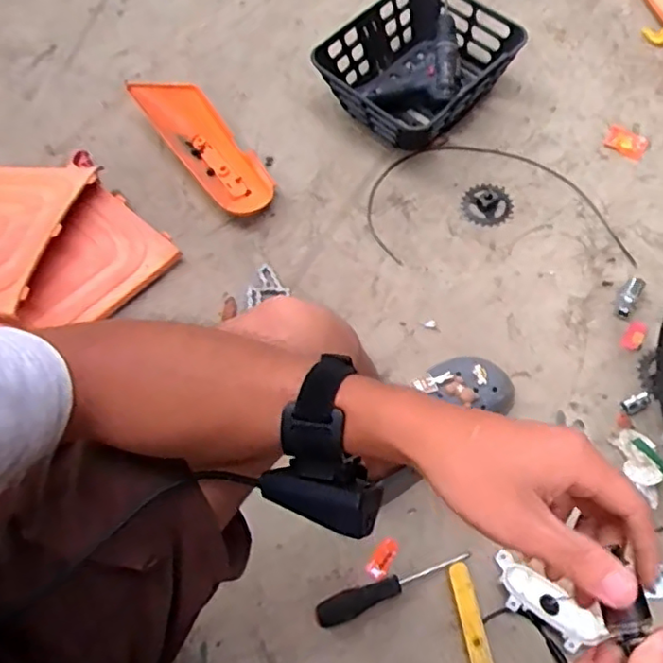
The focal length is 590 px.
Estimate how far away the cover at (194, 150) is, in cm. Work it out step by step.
Edge pixels: (155, 83), (262, 211)
True size across the line of sight ≈ 29.6 cm
Size in the image = √((262 − 155)² + (211 − 83)²) = 167 px
Depth = focal length × true size ÷ size in the image = 590 × 29.6 ÷ 167 = 104.6 cm
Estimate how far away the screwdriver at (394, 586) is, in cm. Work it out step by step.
Edge pixels: (319, 626), (465, 553)
True size across the line of sight ≈ 20.4 cm
Size in the image = √((465 − 319)² + (626 − 553)²) = 163 px
Depth = focal length × true size ÷ size in the image = 590 × 20.4 ÷ 163 = 73.8 cm
